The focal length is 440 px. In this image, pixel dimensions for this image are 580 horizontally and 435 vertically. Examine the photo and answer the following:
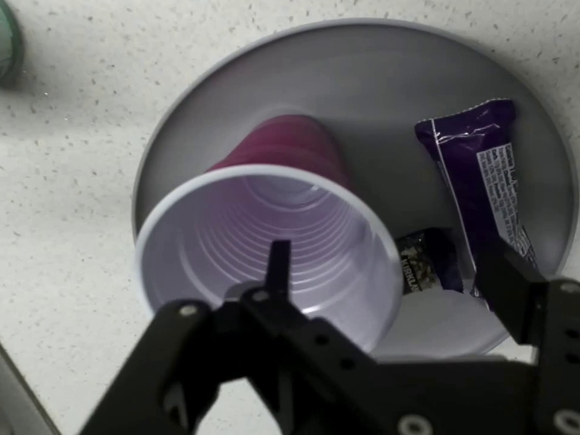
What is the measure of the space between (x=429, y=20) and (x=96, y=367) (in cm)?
34.4

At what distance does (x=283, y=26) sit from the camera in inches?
8.73

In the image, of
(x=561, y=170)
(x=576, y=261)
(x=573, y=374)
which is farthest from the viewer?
(x=576, y=261)

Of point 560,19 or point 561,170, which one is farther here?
point 561,170

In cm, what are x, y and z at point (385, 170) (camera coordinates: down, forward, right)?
(-2.8, 25.5, 5.6)

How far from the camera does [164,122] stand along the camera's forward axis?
234 millimetres

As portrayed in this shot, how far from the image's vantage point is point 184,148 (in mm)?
251

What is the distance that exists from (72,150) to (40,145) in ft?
0.06

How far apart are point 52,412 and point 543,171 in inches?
16.83

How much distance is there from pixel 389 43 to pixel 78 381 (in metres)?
0.35

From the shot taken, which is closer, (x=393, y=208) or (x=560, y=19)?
(x=560, y=19)

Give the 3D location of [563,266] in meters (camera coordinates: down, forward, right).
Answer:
(0.033, 0.289, 0.182)

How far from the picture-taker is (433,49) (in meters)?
0.21

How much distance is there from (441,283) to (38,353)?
31.0 cm

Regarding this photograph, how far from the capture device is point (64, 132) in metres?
0.26

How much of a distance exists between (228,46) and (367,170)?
0.335 ft

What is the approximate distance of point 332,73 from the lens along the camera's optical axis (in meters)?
0.23

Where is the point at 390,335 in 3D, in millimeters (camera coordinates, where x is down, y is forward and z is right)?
(87, 325, 75)

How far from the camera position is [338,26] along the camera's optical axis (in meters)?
0.21

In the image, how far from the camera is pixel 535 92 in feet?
0.71

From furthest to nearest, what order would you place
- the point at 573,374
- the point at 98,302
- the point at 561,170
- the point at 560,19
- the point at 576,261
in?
the point at 98,302
the point at 576,261
the point at 561,170
the point at 560,19
the point at 573,374

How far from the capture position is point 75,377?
1.207ft

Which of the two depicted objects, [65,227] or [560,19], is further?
[65,227]
